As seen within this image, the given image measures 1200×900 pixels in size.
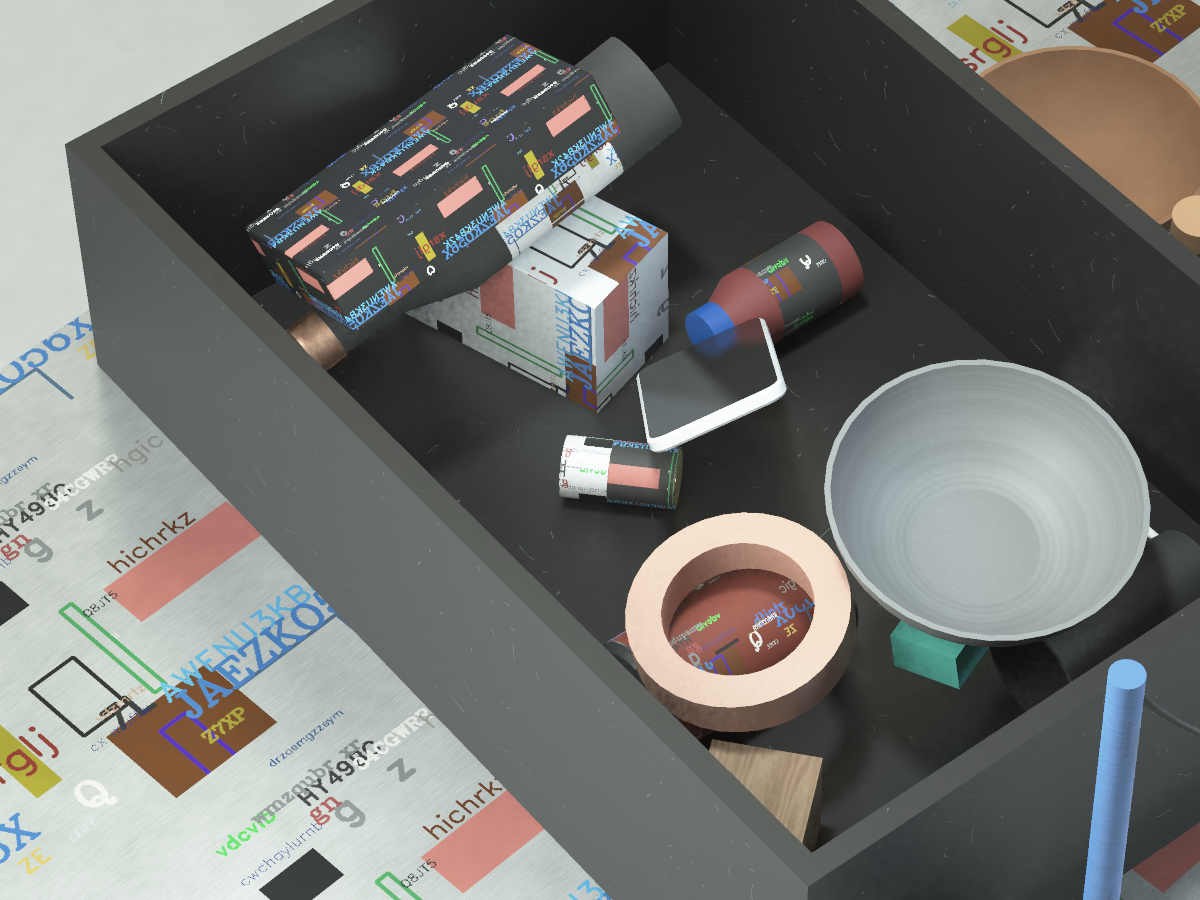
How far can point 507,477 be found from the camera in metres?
2.405

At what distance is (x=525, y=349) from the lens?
7.988 feet

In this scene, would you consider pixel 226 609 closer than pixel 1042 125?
Yes

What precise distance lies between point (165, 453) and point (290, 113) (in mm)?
194

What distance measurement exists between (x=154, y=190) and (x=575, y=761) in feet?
1.372

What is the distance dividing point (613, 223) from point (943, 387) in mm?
240

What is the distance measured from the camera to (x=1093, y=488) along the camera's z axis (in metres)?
2.253

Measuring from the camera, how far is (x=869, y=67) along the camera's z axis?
2424 millimetres

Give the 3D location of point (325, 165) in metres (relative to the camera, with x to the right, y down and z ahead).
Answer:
(-0.149, -0.155, 2.466)

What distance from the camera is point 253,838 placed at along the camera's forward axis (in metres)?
2.256

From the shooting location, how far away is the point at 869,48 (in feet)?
7.919

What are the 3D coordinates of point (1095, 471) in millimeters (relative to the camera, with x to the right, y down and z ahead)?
(246, 11, 2253)

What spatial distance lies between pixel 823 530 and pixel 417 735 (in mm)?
247

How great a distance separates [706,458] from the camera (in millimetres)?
2412

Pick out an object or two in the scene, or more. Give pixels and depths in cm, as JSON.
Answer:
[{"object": "bowl", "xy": [986, 502], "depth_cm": 226.5}, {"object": "box", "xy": [433, 180], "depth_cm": 227.9}]

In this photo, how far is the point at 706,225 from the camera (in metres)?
2.525

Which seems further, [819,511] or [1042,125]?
[1042,125]
